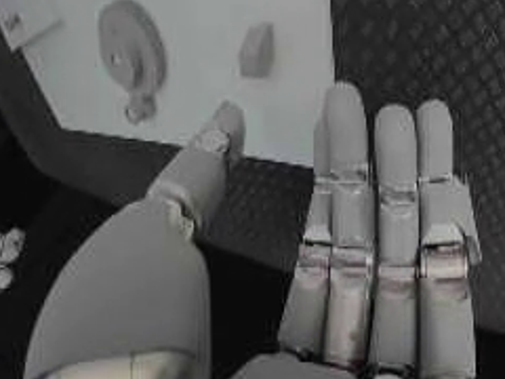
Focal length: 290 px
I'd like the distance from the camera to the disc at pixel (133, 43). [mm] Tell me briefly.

The z-distance from the camera to the disc at pixel (133, 43) is 173 millimeters.

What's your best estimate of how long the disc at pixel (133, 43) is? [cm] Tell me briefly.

Judging from the image, the disc at pixel (133, 43) is about 7.4 centimeters long.

